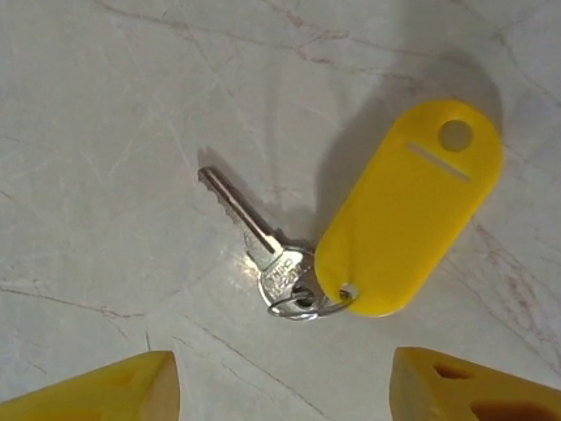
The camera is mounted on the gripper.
Prompt: So how far away from us is the spot at <307, 342> in this picture? Reply in plain English.
Response: Roughly 12.2 cm.

Prompt: How far is the keys near <386, 224> from where the picture was taken? Reply in plain English.
Response: It's 10.2 cm away.

Prompt: Give the range difference of the spot at <61, 300> relative to the spot at <402, 18>. Reply in plain English.
Response: It's 5.3 cm farther away.

Prompt: Could you estimate how far the spot at <308, 218> is from the camera? Reply in plain English.
Response: It's about 11.4 cm away.

